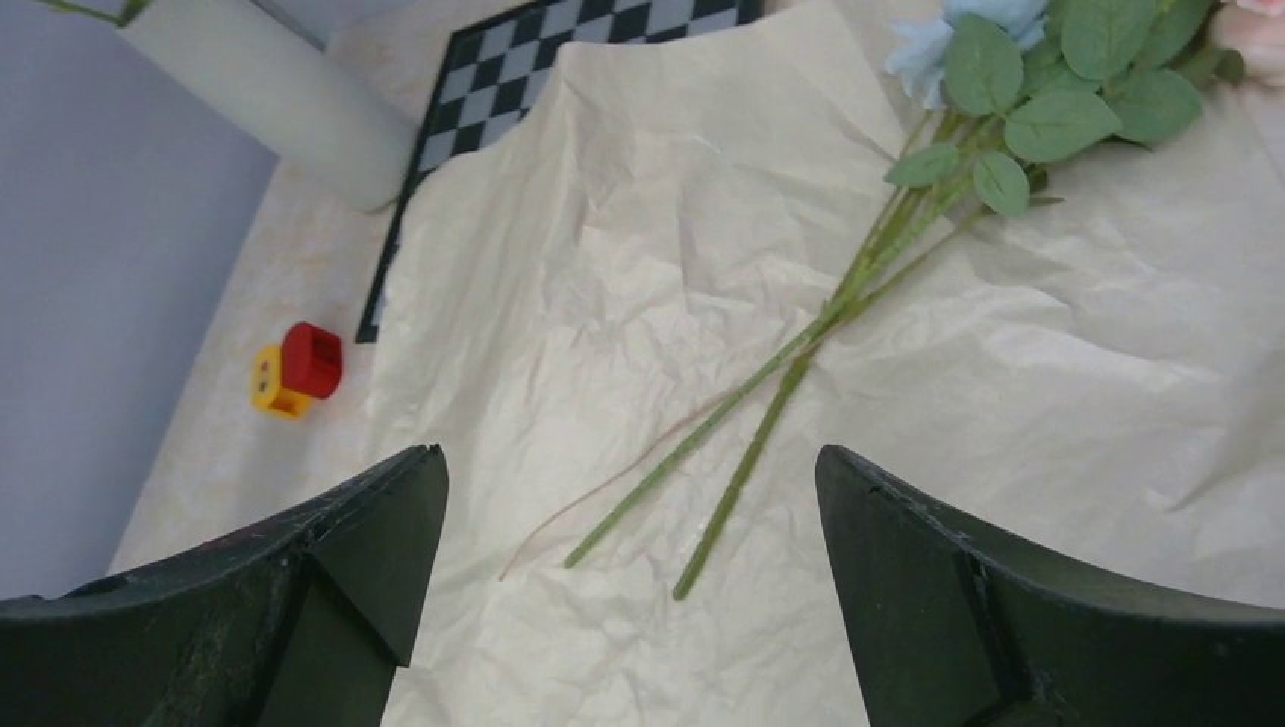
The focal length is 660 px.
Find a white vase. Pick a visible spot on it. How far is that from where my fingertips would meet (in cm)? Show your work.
Where the fingertips would meet: at (625, 458), depth ≈ 14.9 cm
White vase: at (270, 82), depth ≈ 48.7 cm
Ahead = object depth - fingertip depth = 48.7 - 14.9 = 33.8 cm
Right of the fingertips ≈ -27.6 cm
Down from the fingertips ≈ -23.5 cm
Straight-line distance = sqrt(ahead^2 + right^2 + down^2) = sqrt(33.8^2 + (-27.6)^2 + (-23.5)^2) = 49.6 cm
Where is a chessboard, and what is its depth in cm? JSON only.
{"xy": [502, 52], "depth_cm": 55.9}
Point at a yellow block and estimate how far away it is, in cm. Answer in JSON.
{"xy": [275, 400], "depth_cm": 54.0}
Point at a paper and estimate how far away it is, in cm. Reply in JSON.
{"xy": [1055, 382], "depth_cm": 28.4}
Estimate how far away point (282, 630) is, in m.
0.081
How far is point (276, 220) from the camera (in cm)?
71.1
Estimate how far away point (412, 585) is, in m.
0.125
